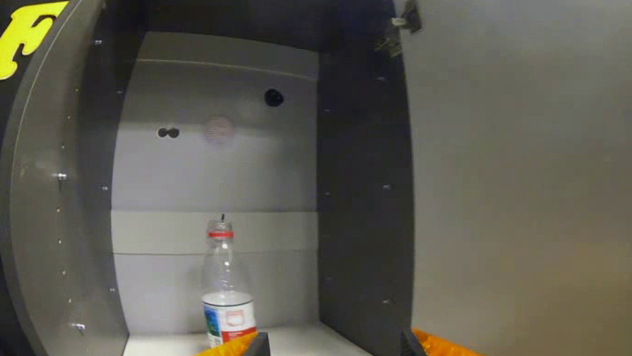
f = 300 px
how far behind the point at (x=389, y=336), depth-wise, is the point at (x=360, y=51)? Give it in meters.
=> Roughly 0.093 m.
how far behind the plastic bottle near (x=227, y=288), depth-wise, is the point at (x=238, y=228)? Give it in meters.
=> Roughly 0.178 m.
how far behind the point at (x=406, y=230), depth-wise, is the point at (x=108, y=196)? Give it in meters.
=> Roughly 0.072 m.
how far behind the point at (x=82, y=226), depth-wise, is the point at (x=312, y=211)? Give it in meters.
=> Roughly 0.287 m.
